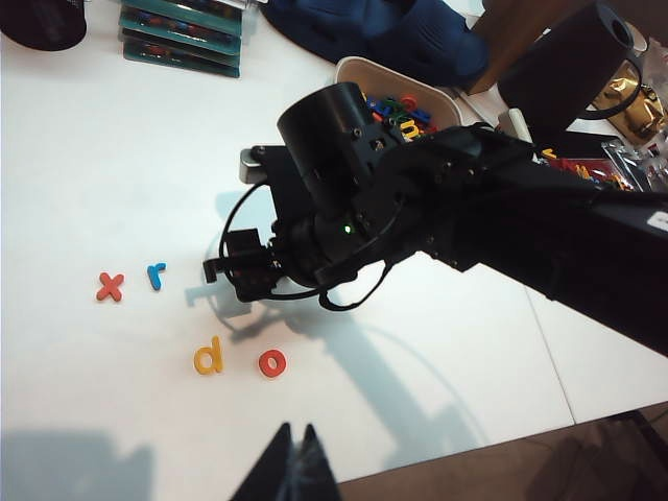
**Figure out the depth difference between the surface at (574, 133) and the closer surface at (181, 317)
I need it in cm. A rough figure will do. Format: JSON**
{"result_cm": 41}

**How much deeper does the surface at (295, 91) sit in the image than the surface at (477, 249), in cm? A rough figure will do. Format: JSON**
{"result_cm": 39}

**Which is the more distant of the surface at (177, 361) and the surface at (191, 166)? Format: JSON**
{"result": "surface at (191, 166)"}

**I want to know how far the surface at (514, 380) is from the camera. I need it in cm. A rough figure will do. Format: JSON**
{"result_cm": 55}

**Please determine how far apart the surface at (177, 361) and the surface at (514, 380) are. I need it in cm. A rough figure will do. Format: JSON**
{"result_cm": 37}

